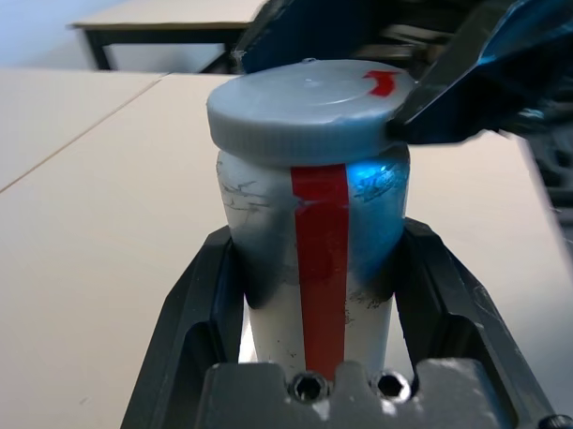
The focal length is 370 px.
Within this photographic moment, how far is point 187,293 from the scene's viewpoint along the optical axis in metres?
0.088

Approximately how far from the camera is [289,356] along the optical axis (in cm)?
11.2

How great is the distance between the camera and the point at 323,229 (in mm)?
88

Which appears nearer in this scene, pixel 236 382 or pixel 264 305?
pixel 236 382

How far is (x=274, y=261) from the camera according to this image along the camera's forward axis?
3.78 inches

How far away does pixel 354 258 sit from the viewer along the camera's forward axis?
93 millimetres

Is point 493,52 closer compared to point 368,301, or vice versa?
point 493,52

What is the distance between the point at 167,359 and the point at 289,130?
52mm

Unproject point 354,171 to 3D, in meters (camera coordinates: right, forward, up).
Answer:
(0.015, 0.082, 0.009)

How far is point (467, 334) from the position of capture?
7.5cm

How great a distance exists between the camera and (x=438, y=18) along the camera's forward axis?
0.136 meters

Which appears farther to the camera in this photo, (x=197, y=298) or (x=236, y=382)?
(x=197, y=298)

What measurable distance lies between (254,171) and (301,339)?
0.052 metres

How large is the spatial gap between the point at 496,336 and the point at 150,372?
0.067 m

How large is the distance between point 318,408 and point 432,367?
0.072 ft

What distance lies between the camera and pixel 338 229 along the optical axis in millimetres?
88

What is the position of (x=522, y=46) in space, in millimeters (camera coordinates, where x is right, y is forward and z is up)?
(48, 74, 34)
